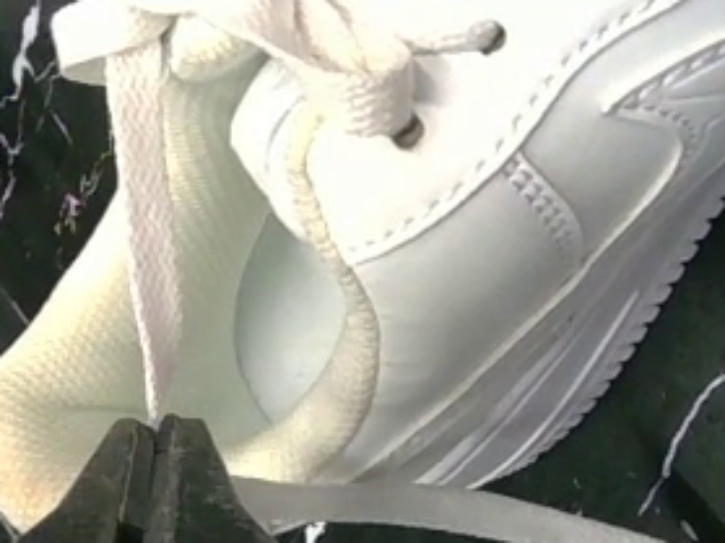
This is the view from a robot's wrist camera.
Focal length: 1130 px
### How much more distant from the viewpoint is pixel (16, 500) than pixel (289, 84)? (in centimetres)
about 3.8 centimetres

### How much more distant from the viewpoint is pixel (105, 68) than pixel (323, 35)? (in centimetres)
about 2.4 centimetres

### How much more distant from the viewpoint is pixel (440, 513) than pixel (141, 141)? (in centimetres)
about 4.5 centimetres

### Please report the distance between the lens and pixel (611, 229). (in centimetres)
about 15.9 centimetres

